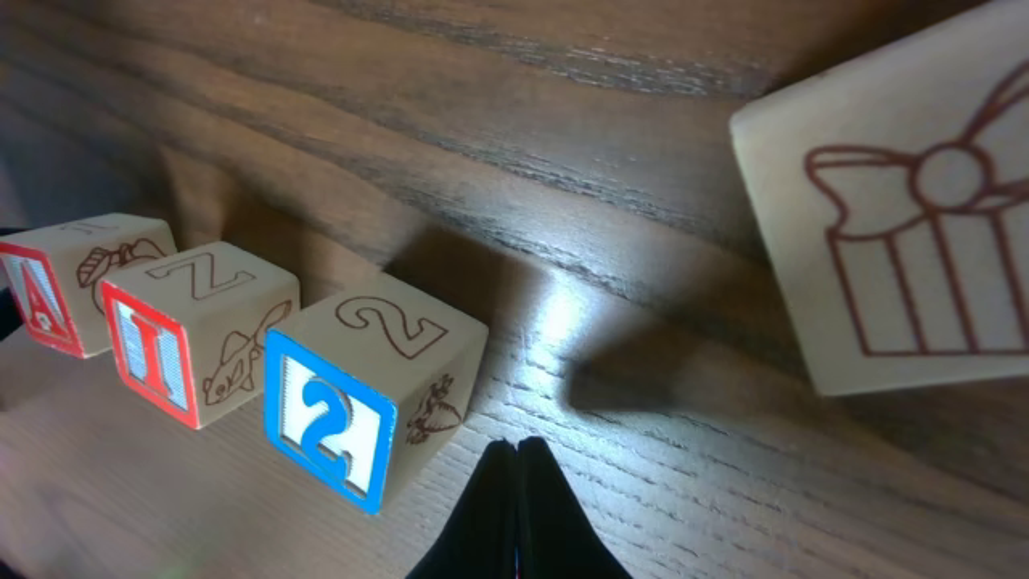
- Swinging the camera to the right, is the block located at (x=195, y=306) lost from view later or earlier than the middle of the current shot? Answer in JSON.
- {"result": "earlier"}
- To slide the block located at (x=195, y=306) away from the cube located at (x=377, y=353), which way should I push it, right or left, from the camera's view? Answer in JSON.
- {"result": "left"}
